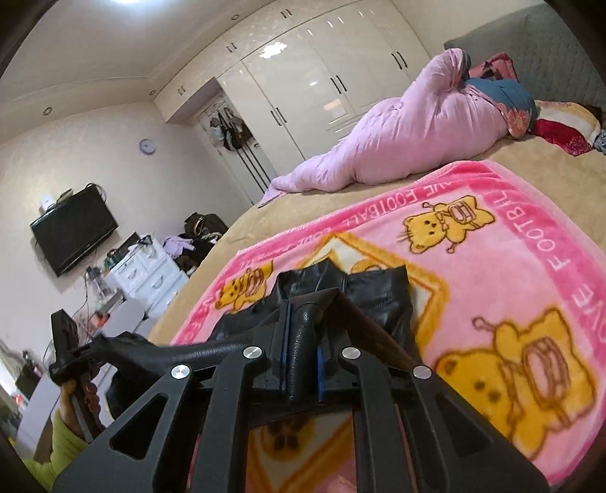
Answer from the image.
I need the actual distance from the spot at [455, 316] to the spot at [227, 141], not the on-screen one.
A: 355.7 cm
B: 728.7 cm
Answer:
A
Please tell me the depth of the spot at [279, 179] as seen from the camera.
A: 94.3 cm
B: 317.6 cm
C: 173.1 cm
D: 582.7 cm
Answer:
C
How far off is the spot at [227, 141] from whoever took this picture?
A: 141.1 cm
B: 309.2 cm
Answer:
B
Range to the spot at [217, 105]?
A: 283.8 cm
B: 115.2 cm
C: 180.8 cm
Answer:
A
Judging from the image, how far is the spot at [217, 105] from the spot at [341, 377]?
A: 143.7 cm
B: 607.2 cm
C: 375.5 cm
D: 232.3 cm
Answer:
C
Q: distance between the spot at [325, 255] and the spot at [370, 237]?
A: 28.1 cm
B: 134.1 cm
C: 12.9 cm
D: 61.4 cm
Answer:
C
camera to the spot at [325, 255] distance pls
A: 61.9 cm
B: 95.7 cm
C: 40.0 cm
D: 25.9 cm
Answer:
A
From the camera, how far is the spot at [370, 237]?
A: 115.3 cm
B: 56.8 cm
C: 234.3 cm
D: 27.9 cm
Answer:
B
